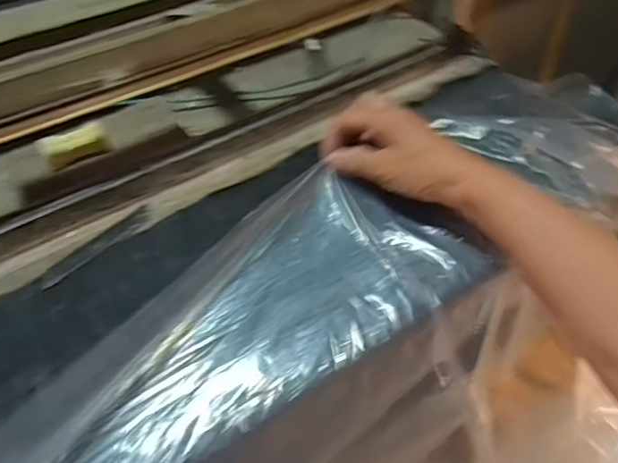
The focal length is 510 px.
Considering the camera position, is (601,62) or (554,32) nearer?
(554,32)

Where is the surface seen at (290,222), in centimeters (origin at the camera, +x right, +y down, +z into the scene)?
(-1.5, -0.8, 41.8)

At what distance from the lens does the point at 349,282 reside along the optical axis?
384 millimetres

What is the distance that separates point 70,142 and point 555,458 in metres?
0.713

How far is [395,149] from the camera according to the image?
0.405 m

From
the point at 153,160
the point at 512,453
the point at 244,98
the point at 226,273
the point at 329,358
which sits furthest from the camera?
the point at 512,453

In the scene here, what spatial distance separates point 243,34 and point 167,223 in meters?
0.165

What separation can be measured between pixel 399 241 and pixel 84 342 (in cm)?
24.2

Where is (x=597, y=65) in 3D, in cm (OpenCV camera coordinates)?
(74.6, -42.8, 128.4)

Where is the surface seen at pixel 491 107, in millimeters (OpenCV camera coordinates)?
(180, -122, 495)

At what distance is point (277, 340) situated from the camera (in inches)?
14.13

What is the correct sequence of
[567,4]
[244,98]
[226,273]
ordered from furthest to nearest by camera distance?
[567,4] > [244,98] > [226,273]

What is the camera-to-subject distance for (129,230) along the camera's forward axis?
0.421 m

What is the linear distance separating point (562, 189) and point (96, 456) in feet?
1.338

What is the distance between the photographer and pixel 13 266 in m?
0.406

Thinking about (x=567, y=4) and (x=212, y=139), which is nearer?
(x=212, y=139)

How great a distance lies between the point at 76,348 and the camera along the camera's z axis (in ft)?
1.170

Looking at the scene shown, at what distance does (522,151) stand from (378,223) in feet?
0.499

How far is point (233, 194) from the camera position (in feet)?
1.441

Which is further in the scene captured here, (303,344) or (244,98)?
(244,98)

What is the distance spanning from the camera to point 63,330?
367 millimetres

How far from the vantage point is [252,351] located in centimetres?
35.5

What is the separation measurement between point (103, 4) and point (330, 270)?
38.0 centimetres
